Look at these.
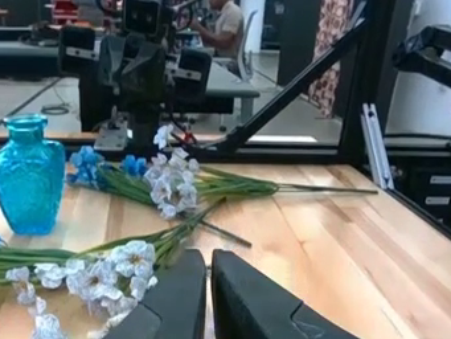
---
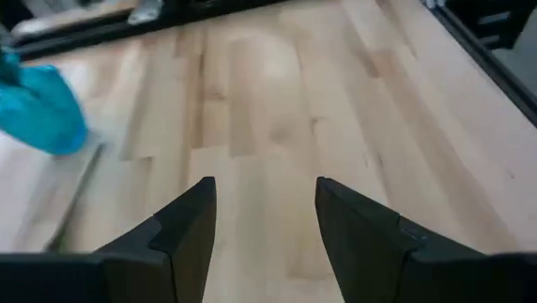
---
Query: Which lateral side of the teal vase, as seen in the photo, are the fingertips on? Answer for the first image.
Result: Right
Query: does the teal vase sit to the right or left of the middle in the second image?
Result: Left
